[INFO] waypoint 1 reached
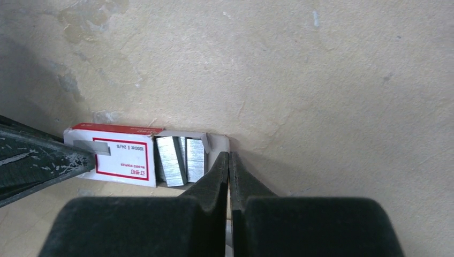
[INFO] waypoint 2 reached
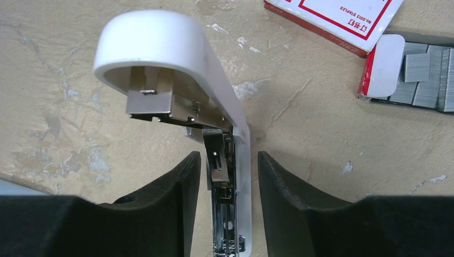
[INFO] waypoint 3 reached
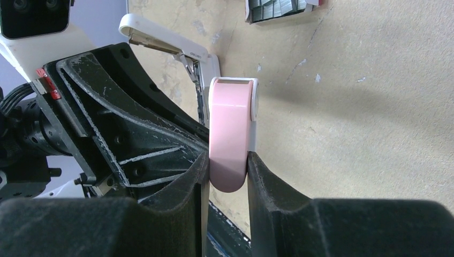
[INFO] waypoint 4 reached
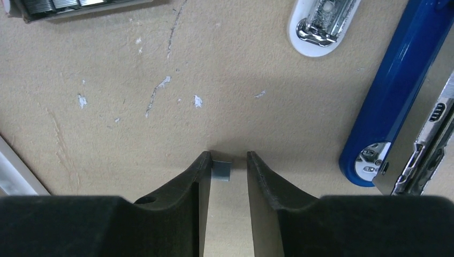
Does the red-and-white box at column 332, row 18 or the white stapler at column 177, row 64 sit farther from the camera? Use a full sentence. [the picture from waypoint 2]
Seen from the camera, of the red-and-white box at column 332, row 18 and the white stapler at column 177, row 64 the further one is the red-and-white box.
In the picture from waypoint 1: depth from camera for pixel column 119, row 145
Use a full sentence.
From the lens, pixel column 119, row 145 is about 15.7 cm away.
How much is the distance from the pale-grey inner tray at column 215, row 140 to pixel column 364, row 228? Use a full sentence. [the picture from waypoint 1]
The vector from the pale-grey inner tray at column 215, row 140 to pixel column 364, row 228 has a length of 13.0 cm.
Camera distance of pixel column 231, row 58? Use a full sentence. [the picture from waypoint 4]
Pixel column 231, row 58 lies at roughly 12.6 cm from the camera.
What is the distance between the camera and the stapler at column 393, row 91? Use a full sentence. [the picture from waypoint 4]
From where the picture was taken, the stapler at column 393, row 91 is about 12.1 cm away.
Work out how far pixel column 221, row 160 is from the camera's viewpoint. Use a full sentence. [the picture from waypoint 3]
From where the picture was taken, pixel column 221, row 160 is about 13.3 cm away.
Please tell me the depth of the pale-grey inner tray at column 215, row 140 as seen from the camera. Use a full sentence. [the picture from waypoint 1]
The pale-grey inner tray at column 215, row 140 appears at a camera distance of 15.8 cm.
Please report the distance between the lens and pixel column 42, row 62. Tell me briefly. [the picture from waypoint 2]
The scene depth at pixel column 42, row 62 is 18.6 cm.
